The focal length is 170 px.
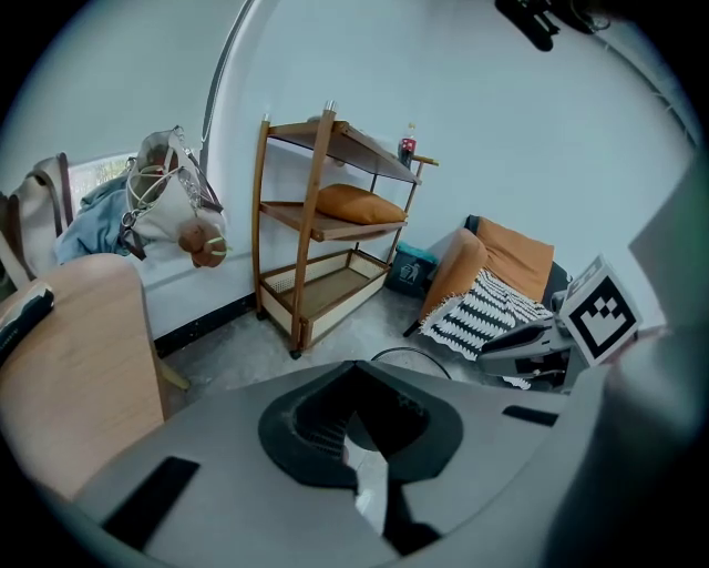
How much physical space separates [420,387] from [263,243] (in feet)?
2.127

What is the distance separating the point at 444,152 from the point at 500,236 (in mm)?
626

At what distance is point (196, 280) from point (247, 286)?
0.200m

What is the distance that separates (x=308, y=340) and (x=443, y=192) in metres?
1.138

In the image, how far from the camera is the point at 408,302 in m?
1.046

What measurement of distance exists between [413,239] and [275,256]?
2.976ft

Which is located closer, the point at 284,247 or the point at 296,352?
the point at 296,352

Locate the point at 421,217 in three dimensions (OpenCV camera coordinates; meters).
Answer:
(0.470, -0.434, 1.048)

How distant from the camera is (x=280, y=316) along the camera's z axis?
570 mm

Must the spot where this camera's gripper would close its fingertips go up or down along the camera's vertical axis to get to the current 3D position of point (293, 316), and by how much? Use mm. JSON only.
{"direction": "down", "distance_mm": 47}

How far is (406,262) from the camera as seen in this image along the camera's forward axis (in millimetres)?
1005

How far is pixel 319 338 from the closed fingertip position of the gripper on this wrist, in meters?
0.555

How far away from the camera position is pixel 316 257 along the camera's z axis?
2.752ft

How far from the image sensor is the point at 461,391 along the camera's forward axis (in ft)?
0.203

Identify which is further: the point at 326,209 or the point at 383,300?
the point at 383,300

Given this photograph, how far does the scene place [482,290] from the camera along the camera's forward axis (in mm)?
536

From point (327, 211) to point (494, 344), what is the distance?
580mm

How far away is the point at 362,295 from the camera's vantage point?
78.6 cm

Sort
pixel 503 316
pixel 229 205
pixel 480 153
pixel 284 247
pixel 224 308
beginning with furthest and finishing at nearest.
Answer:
pixel 480 153 > pixel 284 247 > pixel 224 308 > pixel 503 316 > pixel 229 205

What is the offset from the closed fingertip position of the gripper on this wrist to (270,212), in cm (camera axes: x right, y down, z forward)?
(-23.0, -24.3, 30.3)

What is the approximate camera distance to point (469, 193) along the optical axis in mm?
863

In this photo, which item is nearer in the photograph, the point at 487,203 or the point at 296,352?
the point at 296,352

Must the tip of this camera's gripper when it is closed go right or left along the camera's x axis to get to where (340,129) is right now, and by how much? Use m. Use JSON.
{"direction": "left", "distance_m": 0.028}

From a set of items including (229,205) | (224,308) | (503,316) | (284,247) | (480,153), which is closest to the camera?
(229,205)

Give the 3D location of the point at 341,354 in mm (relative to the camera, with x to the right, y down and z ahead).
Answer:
(-40, 285, 627)

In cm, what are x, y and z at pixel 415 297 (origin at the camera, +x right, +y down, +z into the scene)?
(43.8, 10.9, 110.4)

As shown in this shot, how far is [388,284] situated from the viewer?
3.651 ft
